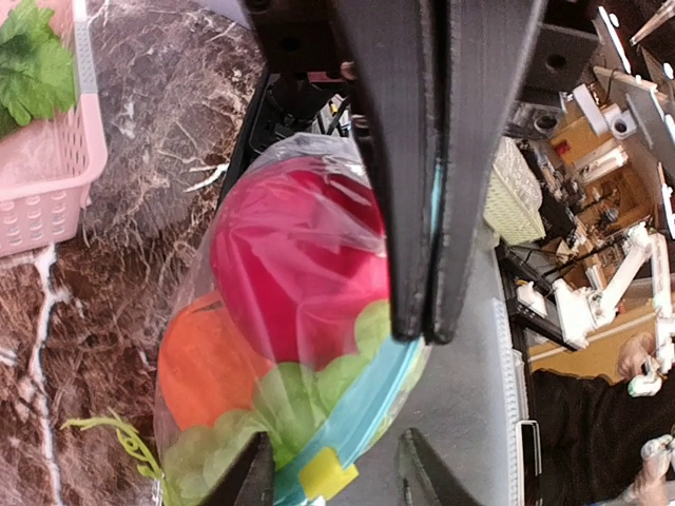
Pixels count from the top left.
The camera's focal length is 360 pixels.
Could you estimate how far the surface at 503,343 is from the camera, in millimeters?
521 mm, roughly.
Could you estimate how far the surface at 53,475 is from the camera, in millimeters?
141 mm, roughly.
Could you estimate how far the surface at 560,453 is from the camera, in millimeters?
629 mm, roughly.
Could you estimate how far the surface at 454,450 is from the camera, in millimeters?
354 mm, roughly.
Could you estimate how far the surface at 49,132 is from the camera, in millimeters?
213 mm, roughly.
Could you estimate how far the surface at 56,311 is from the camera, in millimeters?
184 mm, roughly.
